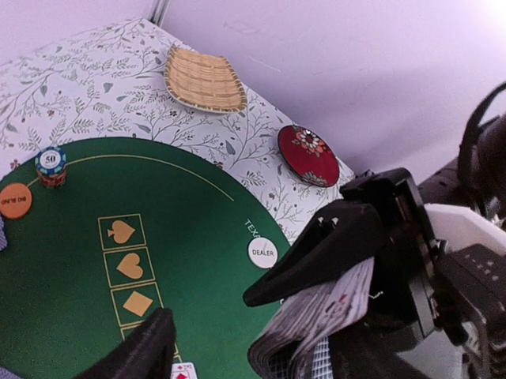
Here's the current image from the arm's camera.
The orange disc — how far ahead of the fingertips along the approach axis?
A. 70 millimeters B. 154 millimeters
B
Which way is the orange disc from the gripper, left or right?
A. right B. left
B
